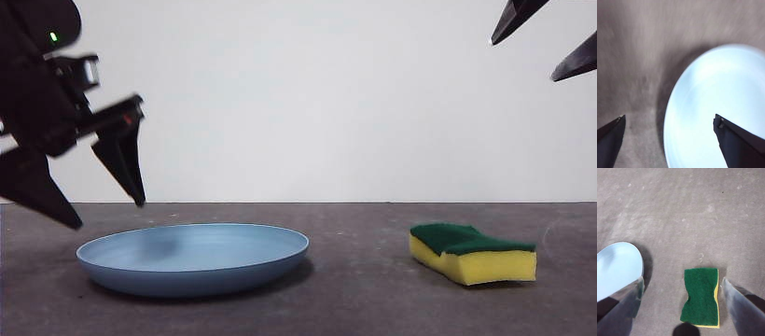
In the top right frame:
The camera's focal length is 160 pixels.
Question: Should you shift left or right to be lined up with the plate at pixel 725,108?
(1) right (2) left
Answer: (1) right

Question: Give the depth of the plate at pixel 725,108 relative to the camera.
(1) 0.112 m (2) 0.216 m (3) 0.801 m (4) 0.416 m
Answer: (2) 0.216 m

